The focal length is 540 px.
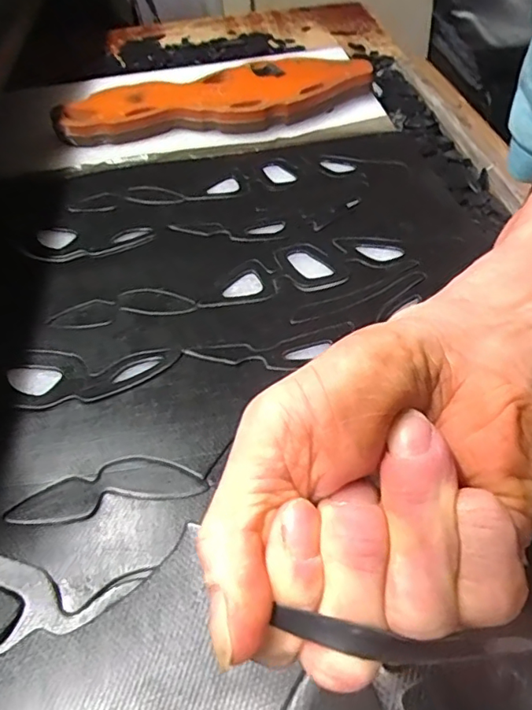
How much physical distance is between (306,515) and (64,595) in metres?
0.16

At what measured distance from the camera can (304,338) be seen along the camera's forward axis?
34.1 centimetres

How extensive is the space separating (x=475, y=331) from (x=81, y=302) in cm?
28.6

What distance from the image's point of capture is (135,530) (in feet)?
0.87

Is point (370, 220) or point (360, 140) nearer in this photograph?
point (370, 220)

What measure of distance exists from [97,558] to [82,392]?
10.6cm

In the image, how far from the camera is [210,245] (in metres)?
0.41

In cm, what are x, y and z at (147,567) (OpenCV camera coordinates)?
(-5.5, 9.9, 25.1)

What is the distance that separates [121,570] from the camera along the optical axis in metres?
0.25

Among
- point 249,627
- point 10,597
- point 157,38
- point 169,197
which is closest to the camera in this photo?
point 249,627

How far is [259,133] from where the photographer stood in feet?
1.73

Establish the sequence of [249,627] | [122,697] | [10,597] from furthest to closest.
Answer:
1. [10,597]
2. [122,697]
3. [249,627]

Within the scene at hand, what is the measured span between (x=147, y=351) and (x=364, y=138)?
1.028 ft

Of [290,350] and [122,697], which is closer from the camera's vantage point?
[122,697]

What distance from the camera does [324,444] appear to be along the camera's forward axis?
0.14 m

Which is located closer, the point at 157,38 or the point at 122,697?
the point at 122,697

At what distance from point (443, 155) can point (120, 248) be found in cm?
32.0

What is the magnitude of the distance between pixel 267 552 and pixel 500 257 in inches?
6.48

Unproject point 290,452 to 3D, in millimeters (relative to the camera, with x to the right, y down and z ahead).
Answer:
(6, 26, 144)

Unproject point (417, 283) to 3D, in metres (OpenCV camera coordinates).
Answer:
(0.101, -0.048, 0.362)

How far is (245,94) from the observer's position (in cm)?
53.5

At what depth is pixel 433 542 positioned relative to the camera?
132 mm

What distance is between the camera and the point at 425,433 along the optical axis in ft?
0.49
